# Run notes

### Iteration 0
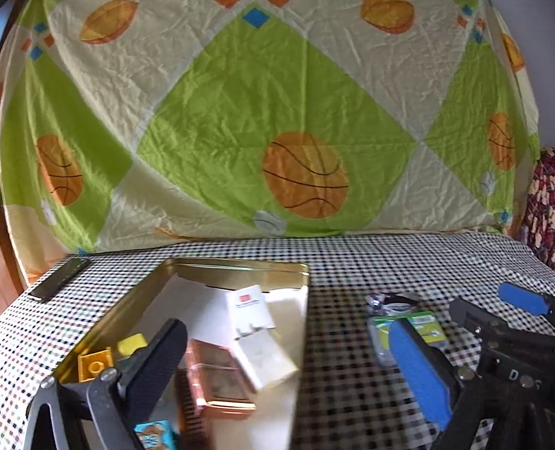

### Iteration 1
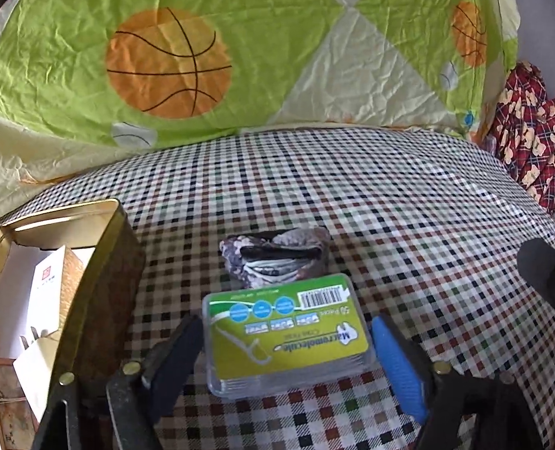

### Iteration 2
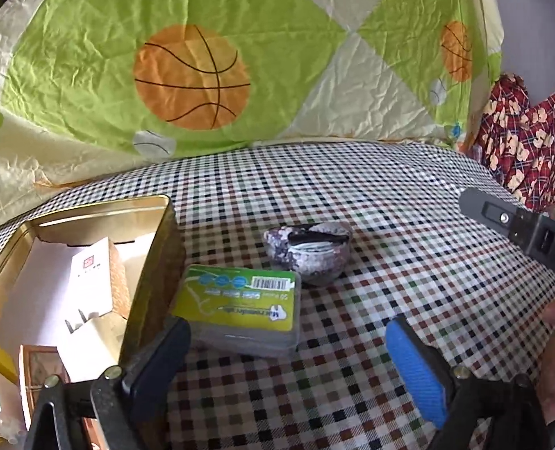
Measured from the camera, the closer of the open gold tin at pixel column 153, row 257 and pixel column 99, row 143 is the open gold tin at pixel column 153, row 257.
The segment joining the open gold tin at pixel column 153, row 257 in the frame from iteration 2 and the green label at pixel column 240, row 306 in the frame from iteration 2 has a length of 6 centimetres.
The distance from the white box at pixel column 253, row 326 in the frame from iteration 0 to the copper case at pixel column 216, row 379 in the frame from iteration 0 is 7 centimetres.
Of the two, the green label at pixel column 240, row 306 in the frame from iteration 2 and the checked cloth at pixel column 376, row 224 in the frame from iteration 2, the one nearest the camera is the green label.
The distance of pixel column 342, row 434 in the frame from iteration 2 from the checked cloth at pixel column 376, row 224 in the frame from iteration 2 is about 19 centimetres.
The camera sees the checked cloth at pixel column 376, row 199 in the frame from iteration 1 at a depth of 23 centimetres.
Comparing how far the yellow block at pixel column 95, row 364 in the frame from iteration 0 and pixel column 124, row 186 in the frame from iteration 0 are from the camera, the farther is pixel column 124, row 186 in the frame from iteration 0.
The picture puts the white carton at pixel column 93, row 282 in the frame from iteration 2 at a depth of 13 centimetres.
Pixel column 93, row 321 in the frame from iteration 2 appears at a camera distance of 11 centimetres.
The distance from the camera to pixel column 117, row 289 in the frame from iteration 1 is 13 centimetres.
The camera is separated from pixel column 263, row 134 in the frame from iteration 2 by 37 centimetres.
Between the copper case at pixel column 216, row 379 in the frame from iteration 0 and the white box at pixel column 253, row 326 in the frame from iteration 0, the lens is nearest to the copper case.
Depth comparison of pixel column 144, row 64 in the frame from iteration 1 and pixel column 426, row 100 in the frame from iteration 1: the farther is pixel column 426, row 100 in the frame from iteration 1.
